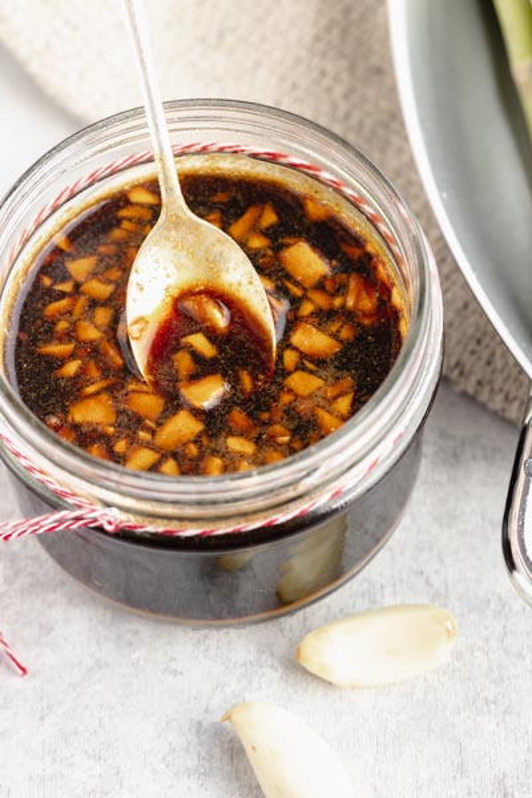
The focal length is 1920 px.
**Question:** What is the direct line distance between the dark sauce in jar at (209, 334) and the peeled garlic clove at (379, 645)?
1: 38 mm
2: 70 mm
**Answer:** 2: 70 mm

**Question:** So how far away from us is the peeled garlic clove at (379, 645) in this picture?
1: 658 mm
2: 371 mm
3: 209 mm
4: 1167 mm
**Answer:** 2: 371 mm

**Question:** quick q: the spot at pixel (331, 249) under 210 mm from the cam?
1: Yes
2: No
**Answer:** 2: No

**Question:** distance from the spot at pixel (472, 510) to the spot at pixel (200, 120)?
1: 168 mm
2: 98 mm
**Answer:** 2: 98 mm

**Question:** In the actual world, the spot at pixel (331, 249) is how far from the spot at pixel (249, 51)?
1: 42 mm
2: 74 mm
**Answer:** 2: 74 mm

